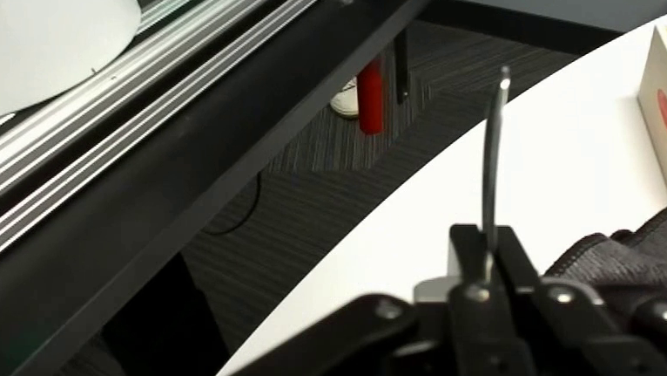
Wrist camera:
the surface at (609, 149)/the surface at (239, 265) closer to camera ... the surface at (609, 149)
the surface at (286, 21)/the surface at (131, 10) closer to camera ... the surface at (131, 10)
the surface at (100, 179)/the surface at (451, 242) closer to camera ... the surface at (451, 242)
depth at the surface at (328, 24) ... 0.394 m
